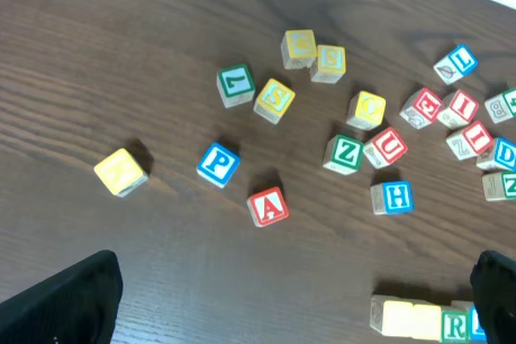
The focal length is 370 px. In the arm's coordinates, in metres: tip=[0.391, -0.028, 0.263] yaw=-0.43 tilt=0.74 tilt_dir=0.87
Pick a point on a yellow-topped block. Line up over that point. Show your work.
Yellow-topped block: pixel (123, 175)
Going straight down, the gripper lands at: (226, 246)
Error right in the image ~ -0.093 m
Error up in the image ~ 0.060 m
Image right, in the arm's axes = (cos(yaw), sin(yaw)) = (cos(-0.43), sin(-0.43)) = (0.909, -0.417)
Image up, in the arm's axes = (-sin(yaw), cos(yaw)) = (0.417, 0.909)
Move = error right * image right + error up * image up = -0.093 * (0.909, -0.417) + 0.060 * (0.417, 0.909) = (-0.060, 0.093) m
Goal = tip + move = (0.391, -0.028) + (-0.060, 0.093) = (0.331, 0.065) m
Length of the move = sqrt((-0.060)**2 + 0.093**2) = 0.111 m
Lined up already (within 0.02 m)? 0.111 >= 0.02, so no
